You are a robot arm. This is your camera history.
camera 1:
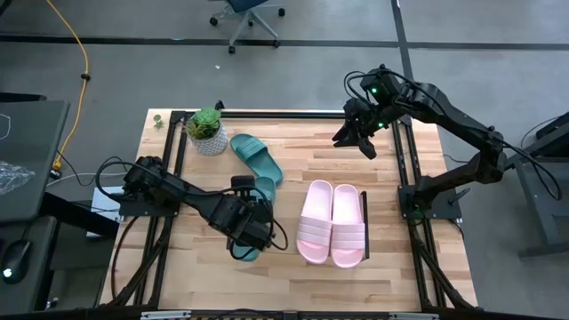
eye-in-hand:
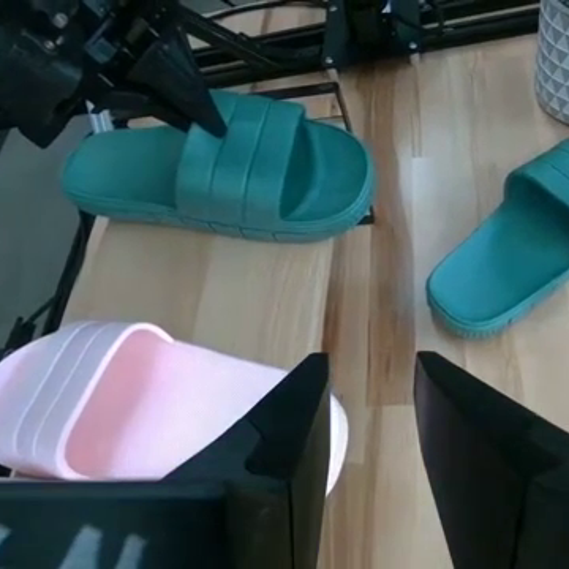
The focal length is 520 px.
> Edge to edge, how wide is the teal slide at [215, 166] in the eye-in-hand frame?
0.104 meters
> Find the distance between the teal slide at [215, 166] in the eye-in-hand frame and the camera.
0.354 meters
